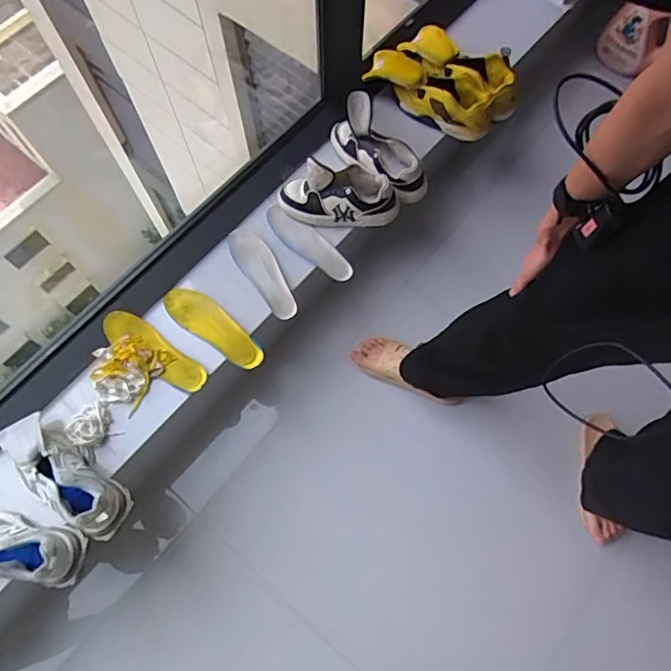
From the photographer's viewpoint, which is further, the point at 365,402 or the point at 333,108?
the point at 365,402

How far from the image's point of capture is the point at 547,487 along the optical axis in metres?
1.599

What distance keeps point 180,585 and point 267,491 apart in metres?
0.355

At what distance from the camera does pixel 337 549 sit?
1.626 m

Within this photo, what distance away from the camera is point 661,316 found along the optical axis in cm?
68.8

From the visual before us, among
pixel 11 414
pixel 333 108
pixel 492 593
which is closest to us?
pixel 11 414

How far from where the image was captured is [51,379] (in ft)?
3.836

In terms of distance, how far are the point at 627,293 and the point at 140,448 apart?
0.943 metres

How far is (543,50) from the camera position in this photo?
1583 mm

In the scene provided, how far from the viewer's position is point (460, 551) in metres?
1.579

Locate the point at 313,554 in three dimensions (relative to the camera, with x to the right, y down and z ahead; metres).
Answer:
(-0.065, 0.657, 1.617)

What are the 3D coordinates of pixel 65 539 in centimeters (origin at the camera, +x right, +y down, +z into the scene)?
(-52.0, 39.2, 103.5)

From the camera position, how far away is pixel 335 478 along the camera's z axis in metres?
1.722

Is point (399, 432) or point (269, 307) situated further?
point (399, 432)

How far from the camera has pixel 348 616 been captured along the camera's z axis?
1528mm

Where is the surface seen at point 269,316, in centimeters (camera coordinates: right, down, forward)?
(-15.0, -4.2, 122.0)

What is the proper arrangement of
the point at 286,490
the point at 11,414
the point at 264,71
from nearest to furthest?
1. the point at 11,414
2. the point at 286,490
3. the point at 264,71

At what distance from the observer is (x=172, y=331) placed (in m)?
1.205

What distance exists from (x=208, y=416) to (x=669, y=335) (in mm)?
990

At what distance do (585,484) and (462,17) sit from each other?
1294 mm

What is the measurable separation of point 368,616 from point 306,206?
1138mm

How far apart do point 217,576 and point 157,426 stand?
0.665 metres

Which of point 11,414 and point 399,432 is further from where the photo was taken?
point 399,432
